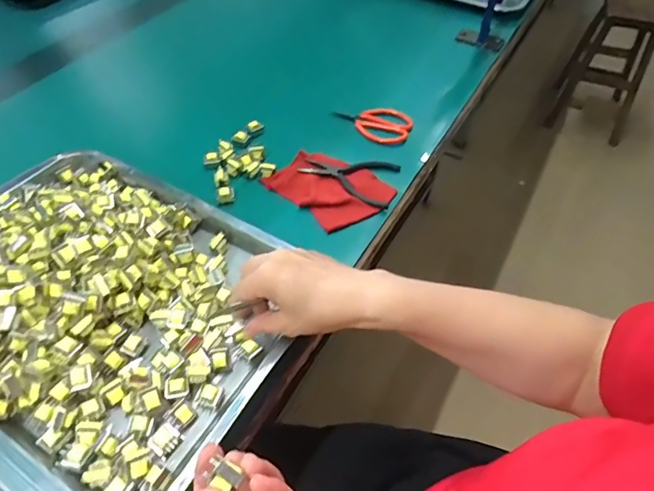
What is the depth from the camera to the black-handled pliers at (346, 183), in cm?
59.2
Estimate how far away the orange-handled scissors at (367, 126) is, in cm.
66.3
